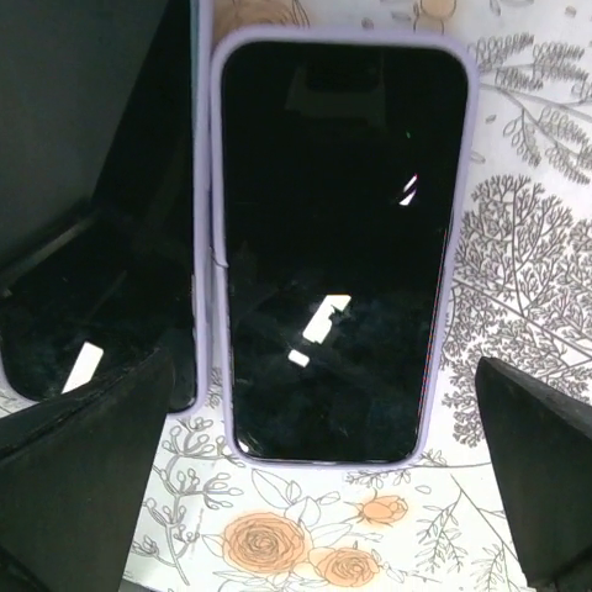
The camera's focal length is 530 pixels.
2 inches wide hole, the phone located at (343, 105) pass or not no
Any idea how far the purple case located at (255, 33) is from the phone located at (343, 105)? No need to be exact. Roughly 1 inch in a straight line.
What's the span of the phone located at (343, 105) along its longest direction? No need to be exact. 6 inches, roughly.
